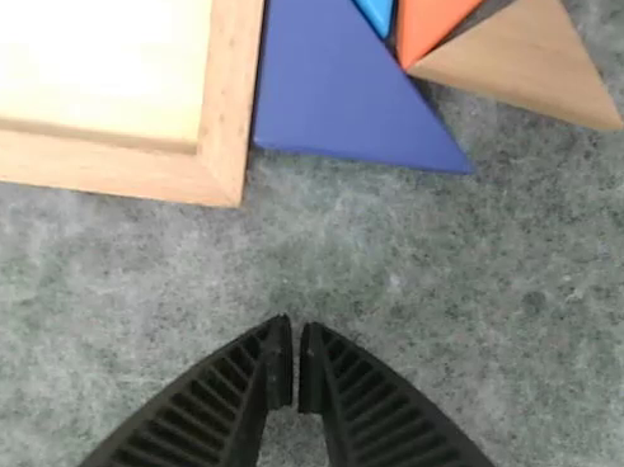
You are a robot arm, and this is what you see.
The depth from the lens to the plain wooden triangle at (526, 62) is 12.0 cm.
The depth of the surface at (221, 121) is 11.7 cm.
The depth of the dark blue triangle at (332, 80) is 12.1 cm.
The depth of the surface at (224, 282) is 12.8 cm.
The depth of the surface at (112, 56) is 12.0 cm.
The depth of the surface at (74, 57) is 11.9 cm.
